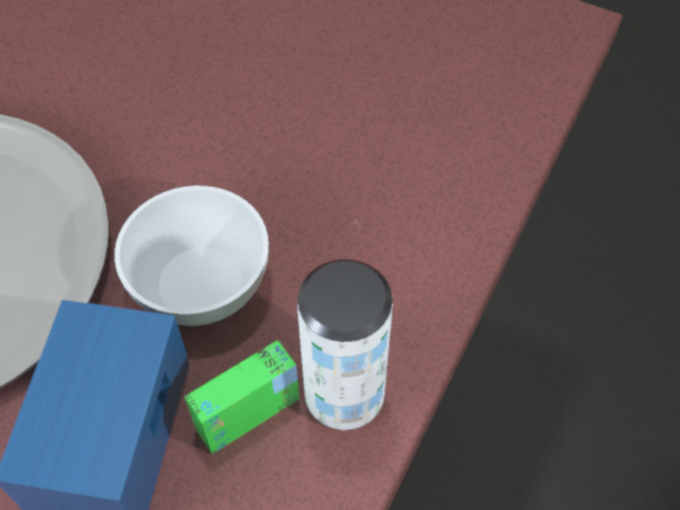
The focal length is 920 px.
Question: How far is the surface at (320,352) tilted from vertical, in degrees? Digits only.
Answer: 0

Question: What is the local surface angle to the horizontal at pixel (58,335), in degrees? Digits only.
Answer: 0

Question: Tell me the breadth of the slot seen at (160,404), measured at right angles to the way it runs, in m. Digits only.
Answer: 0.02

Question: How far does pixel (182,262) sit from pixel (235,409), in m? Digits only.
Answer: 0.15

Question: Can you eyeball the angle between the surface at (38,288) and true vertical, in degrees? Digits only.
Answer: 90

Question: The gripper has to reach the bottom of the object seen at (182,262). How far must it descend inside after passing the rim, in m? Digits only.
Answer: 0.05

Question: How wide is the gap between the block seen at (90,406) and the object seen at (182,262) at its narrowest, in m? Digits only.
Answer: 0.01

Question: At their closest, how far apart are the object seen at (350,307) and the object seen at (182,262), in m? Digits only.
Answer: 0.06

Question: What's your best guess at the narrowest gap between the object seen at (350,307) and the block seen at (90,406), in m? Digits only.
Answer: 0.08

